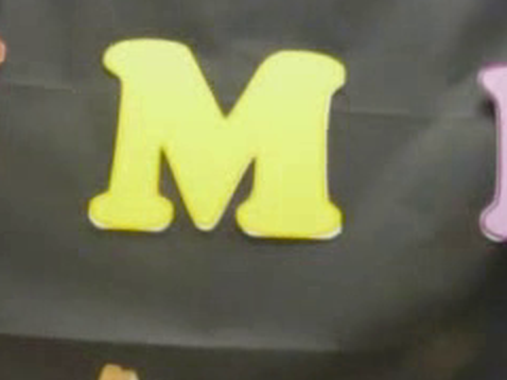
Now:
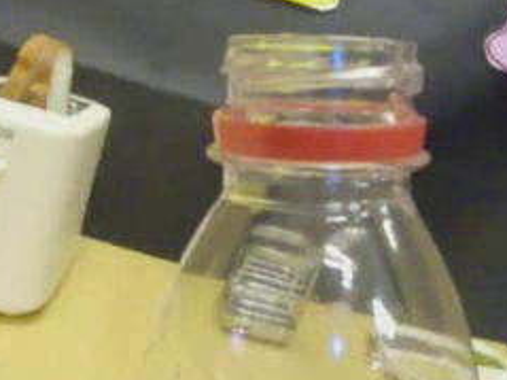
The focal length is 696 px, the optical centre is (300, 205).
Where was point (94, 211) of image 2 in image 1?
out of view
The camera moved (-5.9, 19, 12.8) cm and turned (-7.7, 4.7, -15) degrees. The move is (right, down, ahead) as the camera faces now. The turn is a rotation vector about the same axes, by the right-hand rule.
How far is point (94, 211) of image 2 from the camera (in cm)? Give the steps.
In image 1: out of view, so can't triangulate
Depth ≈ 77.2 cm
